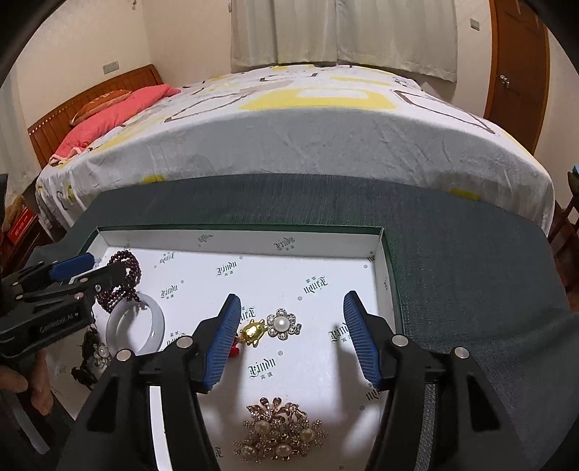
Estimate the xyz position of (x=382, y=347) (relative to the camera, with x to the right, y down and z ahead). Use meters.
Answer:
(0.034, 0.040, 0.073)

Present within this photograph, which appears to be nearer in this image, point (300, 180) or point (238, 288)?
point (238, 288)

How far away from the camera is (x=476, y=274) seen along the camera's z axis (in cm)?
16.3

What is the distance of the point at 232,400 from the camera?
0.114 m

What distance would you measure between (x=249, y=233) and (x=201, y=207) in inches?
5.51

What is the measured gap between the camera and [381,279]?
5.90 inches

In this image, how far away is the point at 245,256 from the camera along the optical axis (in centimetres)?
19.2

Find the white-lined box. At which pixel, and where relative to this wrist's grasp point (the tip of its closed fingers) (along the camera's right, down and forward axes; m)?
[253, 237], offset (-0.033, -0.041, 0.050)

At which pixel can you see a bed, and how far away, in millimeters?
[326, 138], 280 millimeters

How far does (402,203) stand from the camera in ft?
0.806

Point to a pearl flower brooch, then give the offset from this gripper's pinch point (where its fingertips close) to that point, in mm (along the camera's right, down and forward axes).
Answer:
[283,323], offset (-8, 20, 20)

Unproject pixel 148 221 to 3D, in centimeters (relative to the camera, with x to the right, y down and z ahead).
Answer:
(-21.2, -3.2, 27.6)

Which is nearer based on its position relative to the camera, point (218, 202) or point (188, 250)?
point (188, 250)

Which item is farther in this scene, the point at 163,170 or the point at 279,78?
the point at 279,78

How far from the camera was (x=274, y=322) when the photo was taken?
0.491 feet

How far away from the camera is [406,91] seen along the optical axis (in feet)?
1.484

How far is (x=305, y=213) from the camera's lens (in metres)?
0.248

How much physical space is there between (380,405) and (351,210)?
0.649 ft

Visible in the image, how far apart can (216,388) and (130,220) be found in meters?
0.291

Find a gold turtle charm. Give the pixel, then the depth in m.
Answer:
(252,332), 0.145 m

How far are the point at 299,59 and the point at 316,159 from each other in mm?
1420
